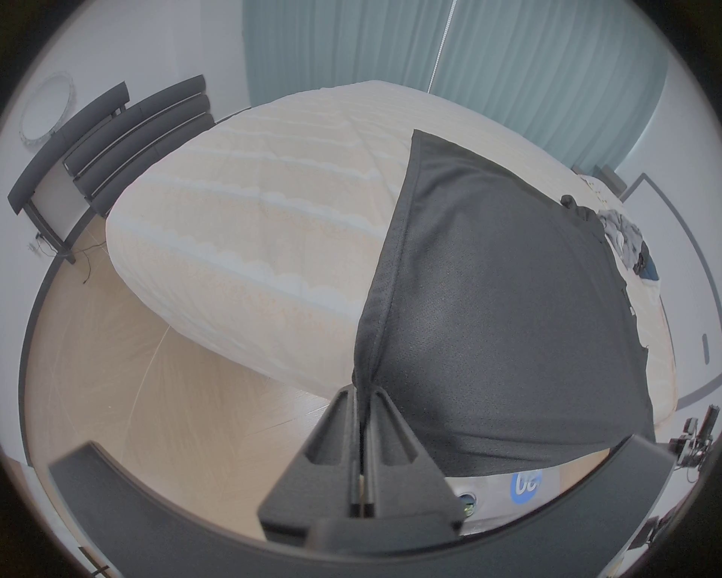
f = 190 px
Length of the straight line joining the point at (326, 207) and the point at (298, 366)? Answer in millimeters. Answer: 140
Roughly how far is the point at (261, 253) from the point at (273, 365) in the actual scene? Answer in millimeters. Answer: 94
Distance of the point at (326, 207) from the lens? Answer in millimeters. Answer: 173
